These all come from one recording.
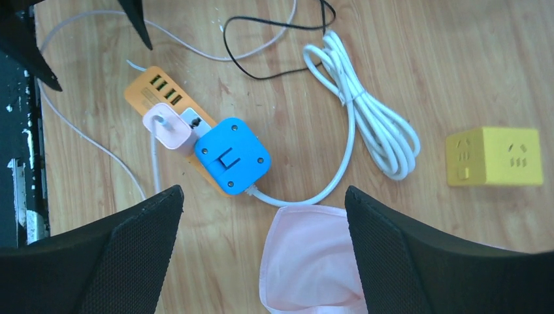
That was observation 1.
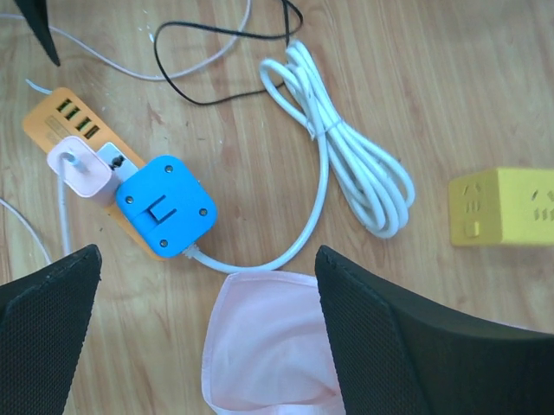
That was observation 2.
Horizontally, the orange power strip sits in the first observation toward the left.
